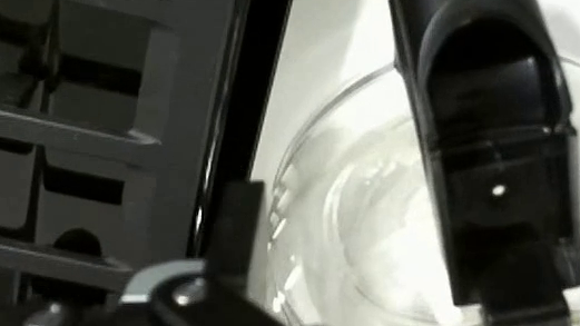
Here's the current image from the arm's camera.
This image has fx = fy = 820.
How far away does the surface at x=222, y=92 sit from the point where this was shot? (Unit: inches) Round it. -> 11 in
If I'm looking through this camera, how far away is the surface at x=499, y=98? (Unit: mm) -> 163 mm
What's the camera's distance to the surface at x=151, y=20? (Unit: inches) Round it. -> 10 in
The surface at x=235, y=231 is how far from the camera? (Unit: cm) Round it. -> 13 cm
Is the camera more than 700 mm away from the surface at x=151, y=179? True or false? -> false
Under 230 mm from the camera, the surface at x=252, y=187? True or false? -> true
